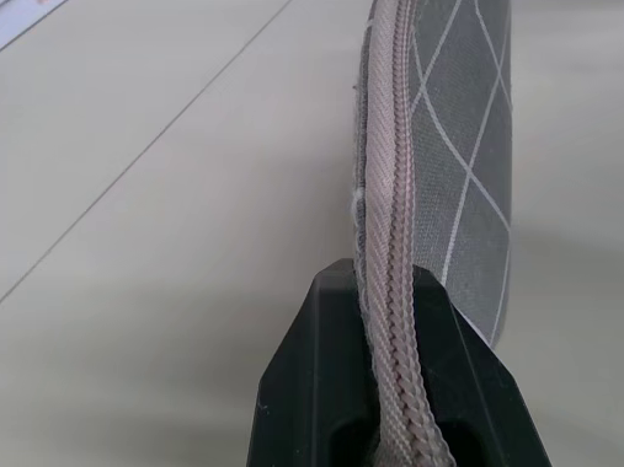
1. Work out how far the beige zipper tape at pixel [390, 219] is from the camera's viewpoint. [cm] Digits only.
6.6
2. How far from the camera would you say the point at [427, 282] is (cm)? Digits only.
7.1
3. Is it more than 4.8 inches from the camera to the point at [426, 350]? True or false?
false
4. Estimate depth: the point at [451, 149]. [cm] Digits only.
11.3
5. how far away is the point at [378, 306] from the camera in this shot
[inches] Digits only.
2.5
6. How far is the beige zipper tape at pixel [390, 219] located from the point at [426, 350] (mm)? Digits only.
18
